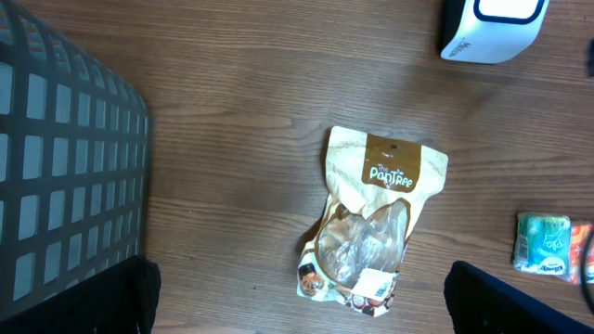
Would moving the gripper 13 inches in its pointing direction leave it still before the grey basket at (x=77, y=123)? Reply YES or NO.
NO.
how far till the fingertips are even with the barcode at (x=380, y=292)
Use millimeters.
195 millimeters.
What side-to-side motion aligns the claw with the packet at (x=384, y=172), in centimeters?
Right: 10 centimeters.
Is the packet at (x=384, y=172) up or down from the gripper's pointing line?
Down.
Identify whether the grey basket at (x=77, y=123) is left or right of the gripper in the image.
Left.
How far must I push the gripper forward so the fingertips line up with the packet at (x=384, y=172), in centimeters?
24 centimeters.
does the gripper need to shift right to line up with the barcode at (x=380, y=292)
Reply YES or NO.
YES.
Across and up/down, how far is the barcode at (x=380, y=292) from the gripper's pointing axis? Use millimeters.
Right: 103 millimeters and down: 231 millimeters.
